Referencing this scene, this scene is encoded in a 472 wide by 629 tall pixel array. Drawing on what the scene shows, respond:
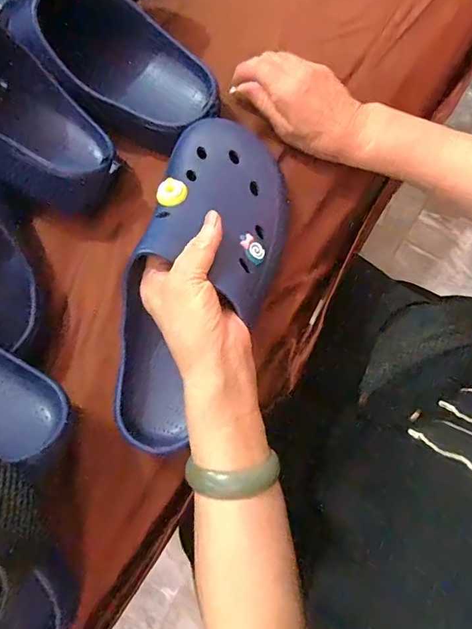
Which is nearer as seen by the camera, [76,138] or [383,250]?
[76,138]

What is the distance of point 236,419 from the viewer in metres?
0.305

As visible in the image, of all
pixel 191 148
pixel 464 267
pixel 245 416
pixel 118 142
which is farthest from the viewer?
pixel 464 267

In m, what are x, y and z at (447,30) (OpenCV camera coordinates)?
(0.230, -0.312, 0.490)

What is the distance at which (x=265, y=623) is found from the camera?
279 mm

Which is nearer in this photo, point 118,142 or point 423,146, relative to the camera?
point 423,146

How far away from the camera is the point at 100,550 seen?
36.9 centimetres

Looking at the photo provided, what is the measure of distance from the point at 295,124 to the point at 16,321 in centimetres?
29.0

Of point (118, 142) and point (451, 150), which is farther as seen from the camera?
point (118, 142)

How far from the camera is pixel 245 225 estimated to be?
350 millimetres

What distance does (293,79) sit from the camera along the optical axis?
380mm

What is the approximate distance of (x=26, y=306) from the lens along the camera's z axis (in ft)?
1.178

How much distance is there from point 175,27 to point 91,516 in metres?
0.492

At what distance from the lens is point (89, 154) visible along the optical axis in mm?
390

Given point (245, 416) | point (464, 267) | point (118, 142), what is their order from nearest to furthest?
point (245, 416) < point (118, 142) < point (464, 267)

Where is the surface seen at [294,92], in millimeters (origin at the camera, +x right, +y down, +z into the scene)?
(49, -190, 378)

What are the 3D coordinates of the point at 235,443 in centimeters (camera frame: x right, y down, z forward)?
(-0.1, 8.6, 30.0)

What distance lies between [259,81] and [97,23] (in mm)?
152

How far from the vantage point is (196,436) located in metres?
0.303

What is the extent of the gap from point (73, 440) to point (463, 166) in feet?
1.310

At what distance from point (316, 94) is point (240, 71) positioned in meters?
0.072

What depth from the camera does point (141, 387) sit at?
36.1cm

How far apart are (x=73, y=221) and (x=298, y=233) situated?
210 mm
